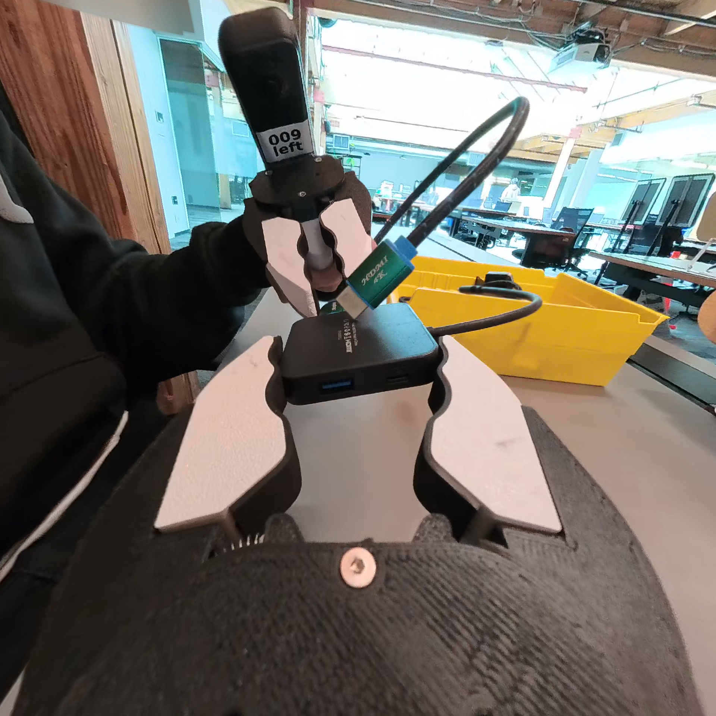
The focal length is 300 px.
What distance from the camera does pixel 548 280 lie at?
20.22 inches

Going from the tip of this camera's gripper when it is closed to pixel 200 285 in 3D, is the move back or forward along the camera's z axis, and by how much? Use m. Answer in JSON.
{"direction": "forward", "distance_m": 0.146}

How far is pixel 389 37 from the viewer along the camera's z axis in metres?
4.410

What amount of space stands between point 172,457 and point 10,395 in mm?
224

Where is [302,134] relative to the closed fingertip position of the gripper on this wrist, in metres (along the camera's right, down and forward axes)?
(-0.042, -0.158, 0.079)

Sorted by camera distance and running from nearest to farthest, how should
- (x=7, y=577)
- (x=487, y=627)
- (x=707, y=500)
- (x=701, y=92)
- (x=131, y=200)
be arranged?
(x=487, y=627) < (x=7, y=577) < (x=707, y=500) < (x=131, y=200) < (x=701, y=92)

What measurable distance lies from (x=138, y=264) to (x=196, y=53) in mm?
5873

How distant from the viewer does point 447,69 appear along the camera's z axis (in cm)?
475.3

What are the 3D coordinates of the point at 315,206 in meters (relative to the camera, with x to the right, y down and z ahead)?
(-0.032, -0.115, 0.228)

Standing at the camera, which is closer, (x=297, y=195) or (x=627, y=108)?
(x=297, y=195)

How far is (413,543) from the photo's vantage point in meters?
0.053

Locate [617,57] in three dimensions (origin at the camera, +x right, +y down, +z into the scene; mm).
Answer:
(3614, -4175, 4180)

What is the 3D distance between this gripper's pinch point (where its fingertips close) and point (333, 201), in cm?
13.4

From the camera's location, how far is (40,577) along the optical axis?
0.611ft

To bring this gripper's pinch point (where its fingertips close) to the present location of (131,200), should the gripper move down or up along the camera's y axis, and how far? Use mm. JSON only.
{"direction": "up", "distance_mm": 340}

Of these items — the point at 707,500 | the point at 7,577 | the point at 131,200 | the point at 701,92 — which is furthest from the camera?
the point at 701,92

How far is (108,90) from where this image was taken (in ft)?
1.920

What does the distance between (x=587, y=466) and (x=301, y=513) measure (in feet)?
0.806

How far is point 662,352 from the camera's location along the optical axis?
514mm

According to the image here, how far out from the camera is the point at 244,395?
0.302ft

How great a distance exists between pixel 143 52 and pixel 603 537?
5.667 meters

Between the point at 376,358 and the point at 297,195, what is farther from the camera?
the point at 297,195

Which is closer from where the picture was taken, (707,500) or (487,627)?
(487,627)

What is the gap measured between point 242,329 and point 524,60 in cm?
649.9

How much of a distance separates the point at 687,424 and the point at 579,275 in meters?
5.709

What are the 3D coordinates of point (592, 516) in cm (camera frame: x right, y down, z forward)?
(4.8, 3.2, 6.1)

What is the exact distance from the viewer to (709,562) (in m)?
0.197
